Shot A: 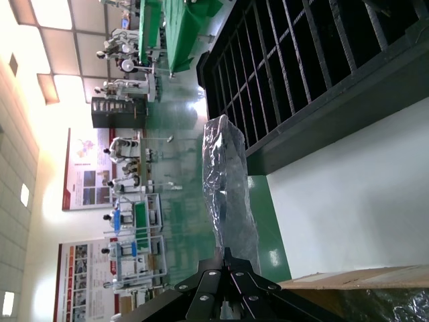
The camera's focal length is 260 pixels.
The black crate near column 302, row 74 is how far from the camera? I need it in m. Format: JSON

{"value_m": 0.39}

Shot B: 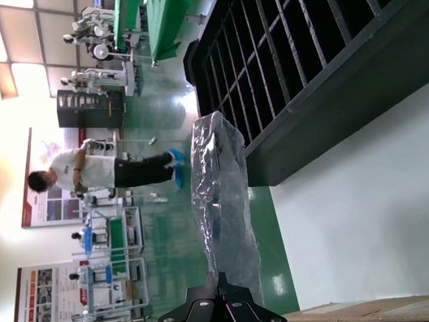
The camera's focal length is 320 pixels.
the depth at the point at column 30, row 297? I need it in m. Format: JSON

{"value_m": 6.82}

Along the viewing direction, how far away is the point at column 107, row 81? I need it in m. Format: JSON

{"value_m": 6.35}

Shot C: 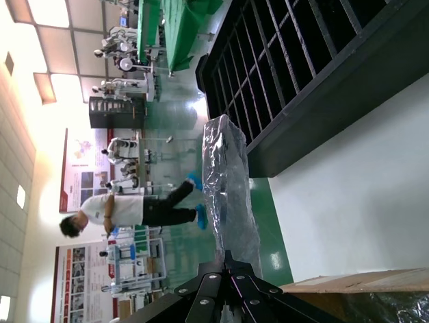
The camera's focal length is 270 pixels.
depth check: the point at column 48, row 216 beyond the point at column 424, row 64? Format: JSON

{"value": true}

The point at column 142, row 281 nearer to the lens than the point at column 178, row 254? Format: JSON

{"value": false}

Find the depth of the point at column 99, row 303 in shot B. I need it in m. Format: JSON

{"value_m": 6.54}

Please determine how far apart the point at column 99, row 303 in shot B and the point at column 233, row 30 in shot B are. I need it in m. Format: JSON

{"value_m": 7.19}

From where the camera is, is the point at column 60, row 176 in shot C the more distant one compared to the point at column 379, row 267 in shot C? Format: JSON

{"value": true}

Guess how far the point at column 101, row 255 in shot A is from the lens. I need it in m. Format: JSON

{"value_m": 7.32}

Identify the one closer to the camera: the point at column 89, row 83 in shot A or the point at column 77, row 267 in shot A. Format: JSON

{"value": "point at column 77, row 267 in shot A"}

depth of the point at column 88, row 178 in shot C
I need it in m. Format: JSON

{"value_m": 8.06}

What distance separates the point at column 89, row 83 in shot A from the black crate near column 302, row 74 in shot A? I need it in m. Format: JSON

{"value_m": 9.20}

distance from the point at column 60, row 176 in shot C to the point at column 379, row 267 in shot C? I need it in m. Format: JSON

{"value_m": 8.79}

